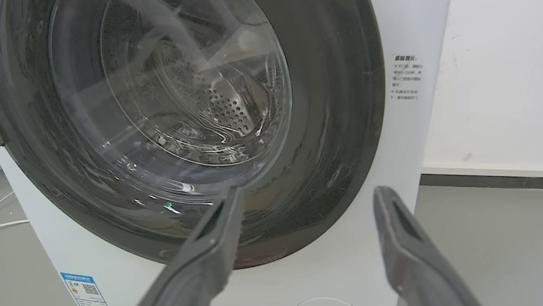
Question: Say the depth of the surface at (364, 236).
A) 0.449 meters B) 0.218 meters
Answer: A

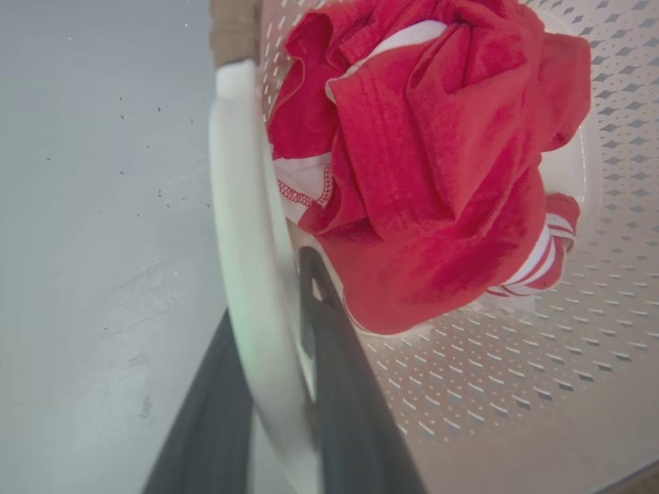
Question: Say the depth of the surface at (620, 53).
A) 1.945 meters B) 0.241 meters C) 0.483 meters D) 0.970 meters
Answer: B

